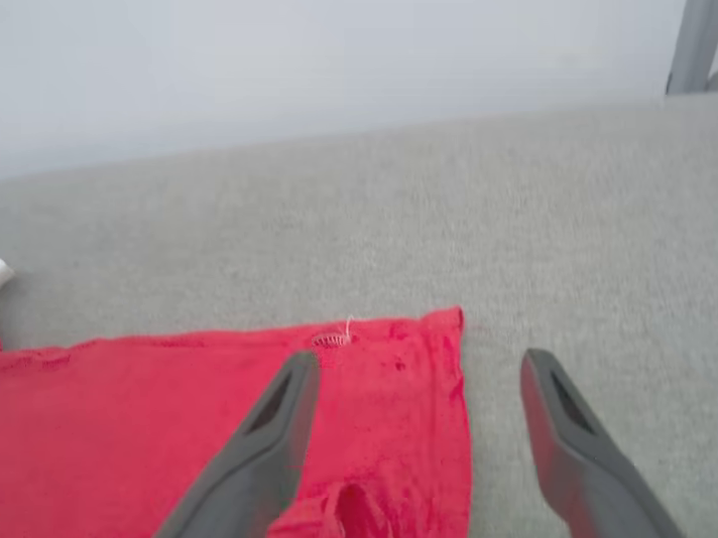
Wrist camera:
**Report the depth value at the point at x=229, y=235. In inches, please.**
About 13.4 in

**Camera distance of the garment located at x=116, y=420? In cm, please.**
About 26.3 cm

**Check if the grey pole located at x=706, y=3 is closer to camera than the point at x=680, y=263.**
Nope

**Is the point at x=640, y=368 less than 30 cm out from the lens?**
Yep

